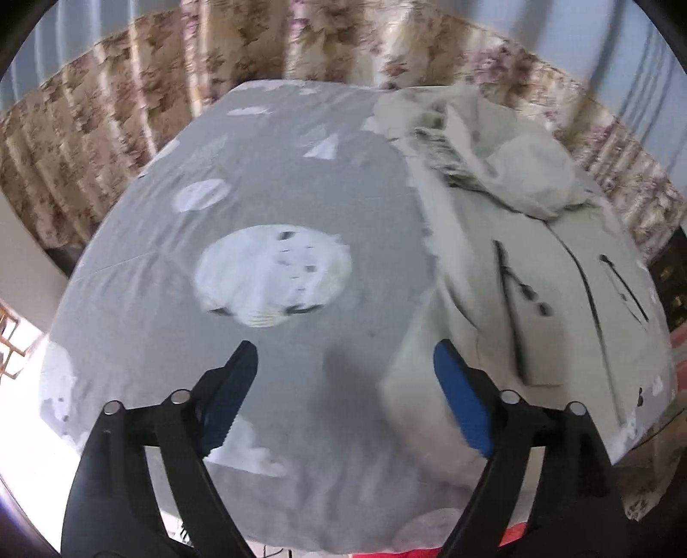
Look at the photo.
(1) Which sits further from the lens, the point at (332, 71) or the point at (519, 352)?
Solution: The point at (332, 71) is farther.
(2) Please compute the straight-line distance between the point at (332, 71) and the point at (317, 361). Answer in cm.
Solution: Estimated: 66.9 centimetres.
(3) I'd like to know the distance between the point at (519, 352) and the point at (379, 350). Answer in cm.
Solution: Around 11.0 centimetres.
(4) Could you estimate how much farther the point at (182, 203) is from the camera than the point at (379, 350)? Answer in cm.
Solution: Around 5.3 centimetres, I think.
